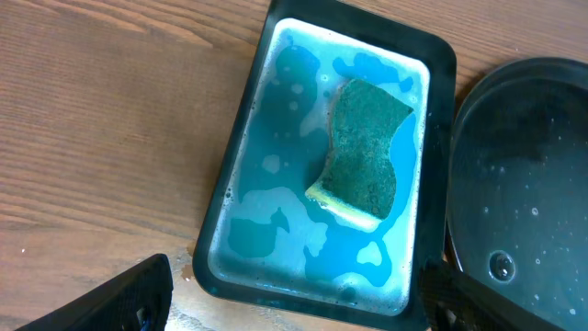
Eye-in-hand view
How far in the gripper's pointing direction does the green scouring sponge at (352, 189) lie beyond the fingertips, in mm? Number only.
139
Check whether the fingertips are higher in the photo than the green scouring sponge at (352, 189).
no
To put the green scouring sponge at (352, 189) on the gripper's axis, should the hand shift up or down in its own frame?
down
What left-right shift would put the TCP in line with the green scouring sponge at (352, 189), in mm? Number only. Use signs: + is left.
-45
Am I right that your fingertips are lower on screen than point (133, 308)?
no
